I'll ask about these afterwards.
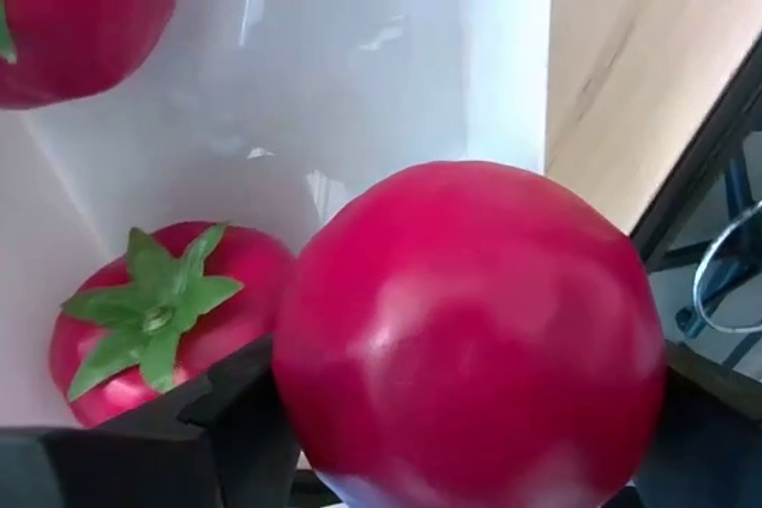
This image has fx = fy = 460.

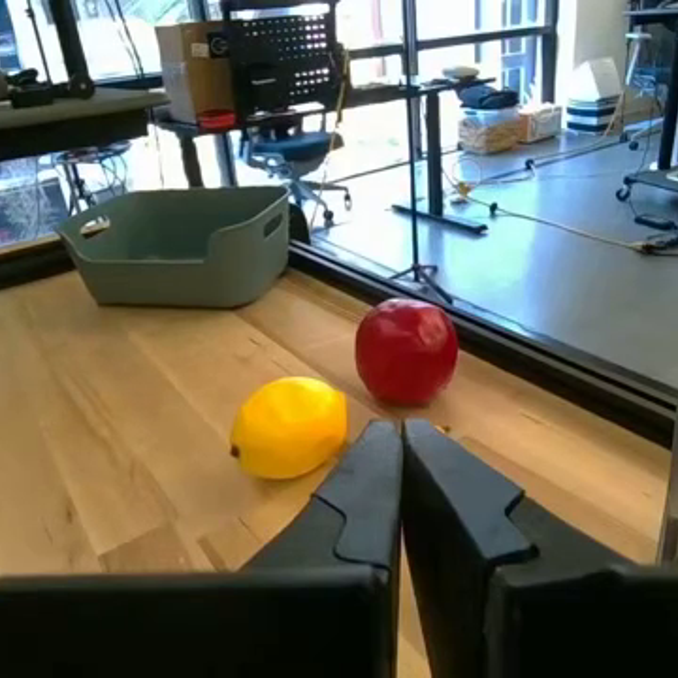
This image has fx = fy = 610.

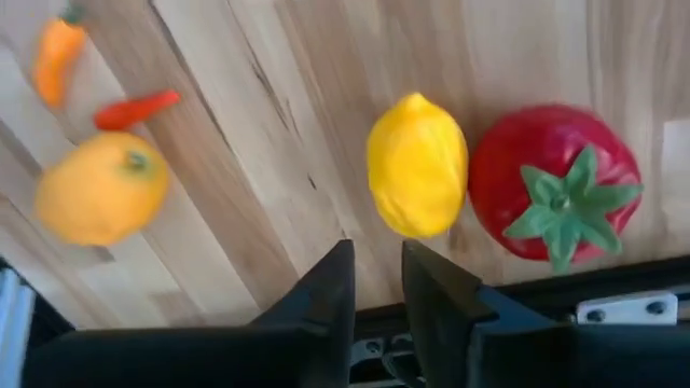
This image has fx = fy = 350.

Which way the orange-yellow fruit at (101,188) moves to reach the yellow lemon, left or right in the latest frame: right.
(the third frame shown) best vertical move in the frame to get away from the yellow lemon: down
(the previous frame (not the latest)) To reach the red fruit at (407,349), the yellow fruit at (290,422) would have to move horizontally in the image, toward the right.
